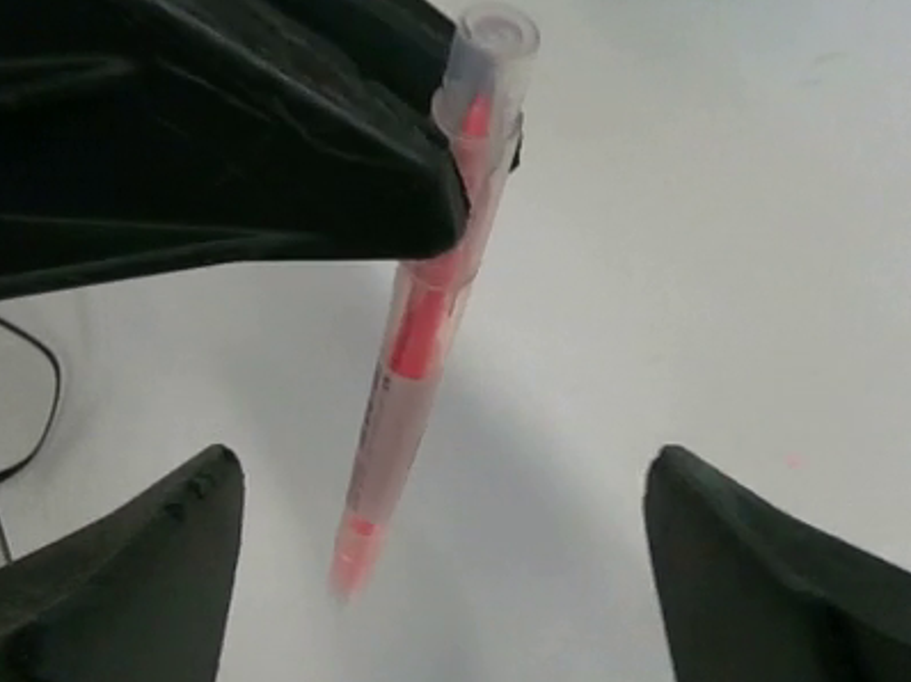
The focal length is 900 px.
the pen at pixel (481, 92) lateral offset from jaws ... 5 millimetres right
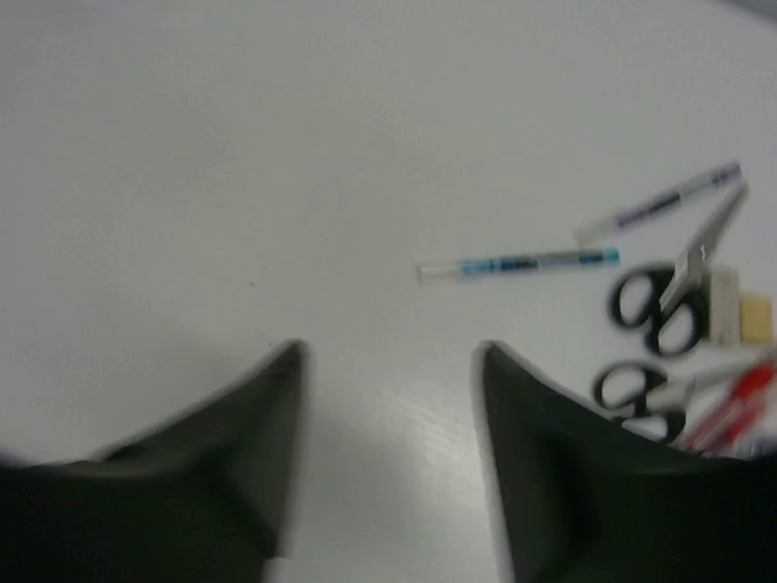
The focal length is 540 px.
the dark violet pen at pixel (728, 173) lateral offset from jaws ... 254 millimetres right
